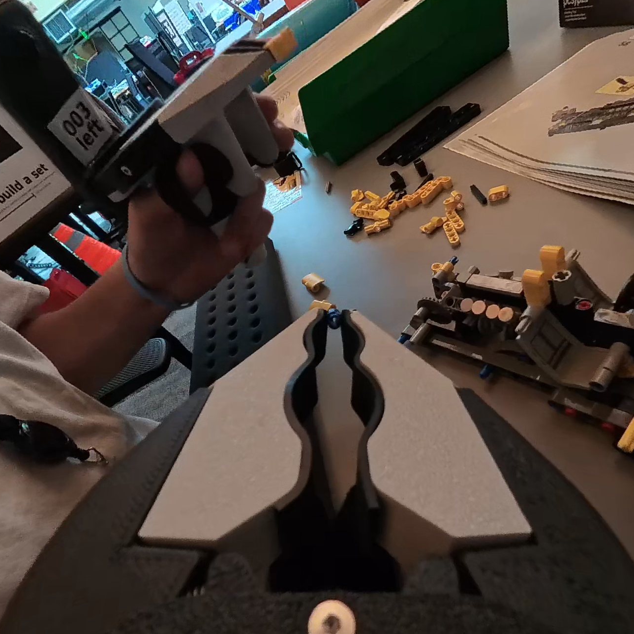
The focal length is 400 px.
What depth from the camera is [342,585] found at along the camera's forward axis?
0.177m

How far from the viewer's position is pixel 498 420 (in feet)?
0.271

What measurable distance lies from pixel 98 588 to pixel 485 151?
43.3 cm

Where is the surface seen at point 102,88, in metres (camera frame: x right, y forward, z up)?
(-2.461, 5.047, 2.596)

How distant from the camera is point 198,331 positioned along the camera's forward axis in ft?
1.287

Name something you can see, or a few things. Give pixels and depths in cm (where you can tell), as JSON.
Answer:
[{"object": "small blue pin", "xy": [333, 317]}, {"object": "green bin", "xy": [404, 76], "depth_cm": 51.4}]

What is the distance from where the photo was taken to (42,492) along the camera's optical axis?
0.226 meters

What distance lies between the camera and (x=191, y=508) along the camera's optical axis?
6.6cm

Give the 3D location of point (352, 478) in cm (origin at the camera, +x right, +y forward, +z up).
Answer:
(2.1, 22.2, -9.6)

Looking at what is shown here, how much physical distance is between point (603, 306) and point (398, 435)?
176mm

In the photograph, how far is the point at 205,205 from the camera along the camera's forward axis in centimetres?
25.6

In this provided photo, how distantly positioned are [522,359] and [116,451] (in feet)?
0.921

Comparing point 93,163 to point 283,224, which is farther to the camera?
point 283,224

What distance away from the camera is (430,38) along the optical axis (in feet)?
1.630

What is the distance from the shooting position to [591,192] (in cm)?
27.7
